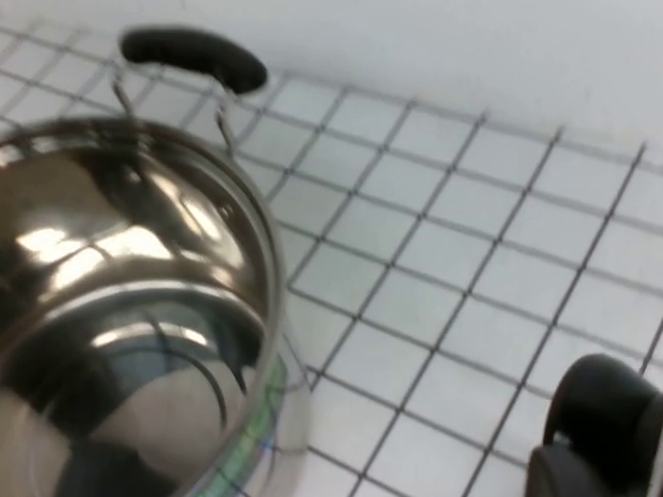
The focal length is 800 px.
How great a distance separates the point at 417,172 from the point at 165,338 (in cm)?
18.7

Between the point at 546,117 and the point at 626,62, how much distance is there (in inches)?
2.77

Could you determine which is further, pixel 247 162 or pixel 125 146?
pixel 247 162

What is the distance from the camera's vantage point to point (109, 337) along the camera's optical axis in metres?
0.449

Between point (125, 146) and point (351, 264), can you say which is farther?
point (351, 264)

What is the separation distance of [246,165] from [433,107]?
12.8 cm

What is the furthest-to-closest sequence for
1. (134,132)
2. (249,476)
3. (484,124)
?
1. (484,124)
2. (134,132)
3. (249,476)

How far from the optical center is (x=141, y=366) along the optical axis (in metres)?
0.443

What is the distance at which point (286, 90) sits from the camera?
21.98 inches

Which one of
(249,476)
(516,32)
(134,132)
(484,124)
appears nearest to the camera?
(249,476)

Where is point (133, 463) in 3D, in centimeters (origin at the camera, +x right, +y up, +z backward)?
(-10.5, -11.4, -41.4)

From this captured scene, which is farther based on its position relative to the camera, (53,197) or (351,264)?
(351,264)

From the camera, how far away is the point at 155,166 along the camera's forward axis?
38.5 cm

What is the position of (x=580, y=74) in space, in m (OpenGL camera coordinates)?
(0.137, 0.096, -0.455)

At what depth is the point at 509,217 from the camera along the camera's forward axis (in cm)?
47.5

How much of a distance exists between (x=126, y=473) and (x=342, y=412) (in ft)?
0.387

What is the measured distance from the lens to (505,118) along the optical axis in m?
0.513

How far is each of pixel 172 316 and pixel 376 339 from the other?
117mm

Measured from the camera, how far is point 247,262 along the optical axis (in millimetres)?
398

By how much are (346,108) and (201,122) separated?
100 mm

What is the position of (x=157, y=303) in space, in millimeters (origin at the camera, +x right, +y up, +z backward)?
(-100, -31, -452)

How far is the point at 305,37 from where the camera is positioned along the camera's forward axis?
522mm

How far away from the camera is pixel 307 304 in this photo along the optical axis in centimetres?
46.3
